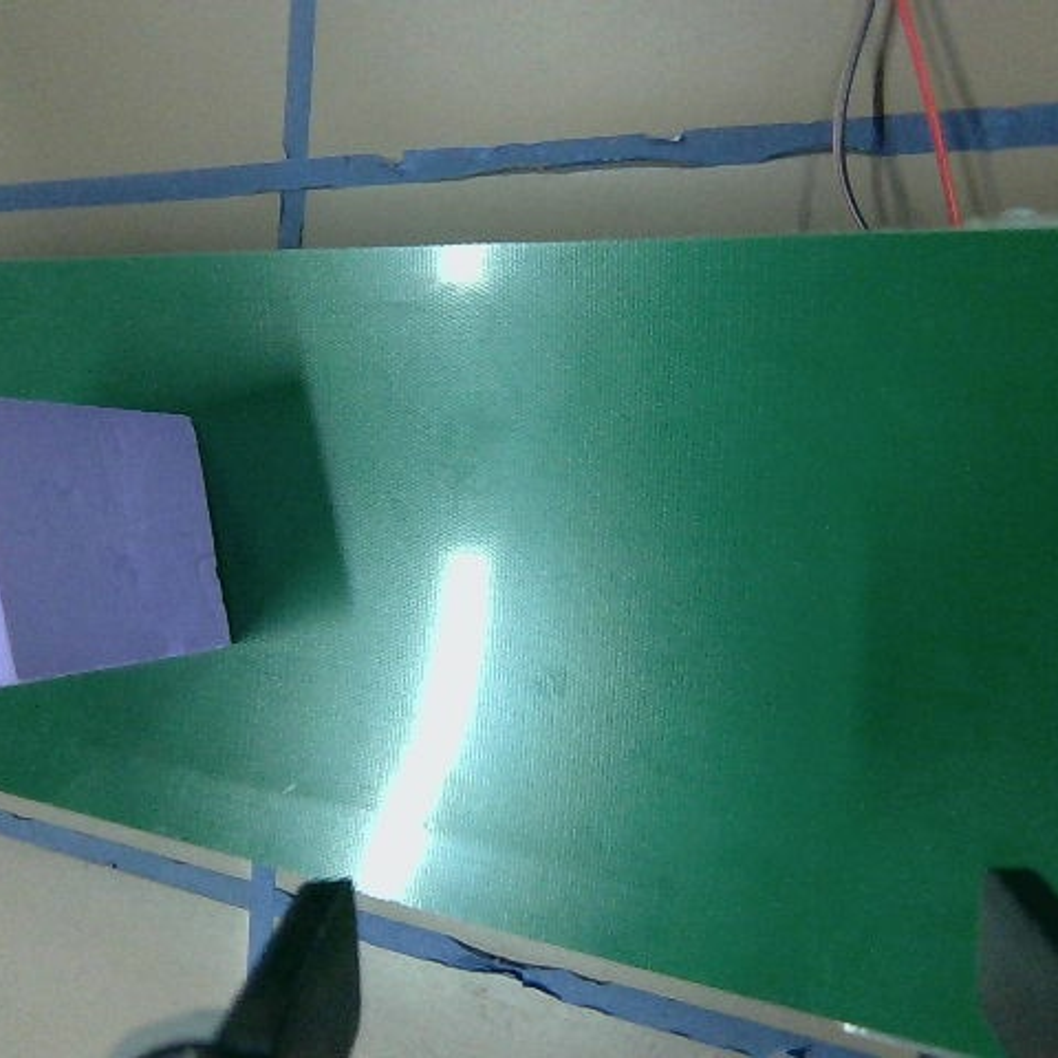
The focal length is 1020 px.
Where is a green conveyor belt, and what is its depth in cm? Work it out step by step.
Pixel: (706, 600)
Edge pixels: (581, 245), (581, 948)
Apparent size = 948 - 245 = 703 px
Real size ≈ 14.8 cm
Distance from the camera = focal length · real size / apparent size = 1020 · 14.8 / 703 = 21.5 cm
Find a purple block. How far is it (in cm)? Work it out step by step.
Pixel: (45, 545)
Edge pixels: (19, 402), (54, 675)
Apparent size = √((54 - 19)² + (675 - 402)²) = 275 px
Real size ≈ 5.8 cm
Distance from the camera = focal length · real size / apparent size = 1020 · 5.8 / 275 = 21.5 cm
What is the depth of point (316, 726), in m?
0.24
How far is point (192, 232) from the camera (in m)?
0.34
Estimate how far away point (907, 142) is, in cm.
25.1
